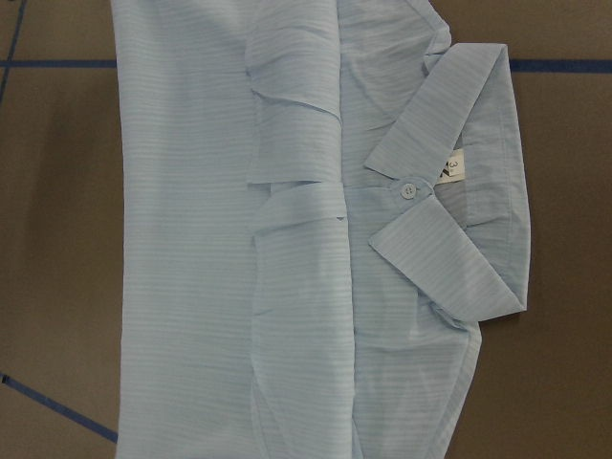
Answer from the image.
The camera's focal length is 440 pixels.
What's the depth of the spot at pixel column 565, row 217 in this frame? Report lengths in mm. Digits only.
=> 308
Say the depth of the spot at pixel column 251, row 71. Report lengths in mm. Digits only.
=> 408
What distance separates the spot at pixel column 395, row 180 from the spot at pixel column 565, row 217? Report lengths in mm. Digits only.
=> 123
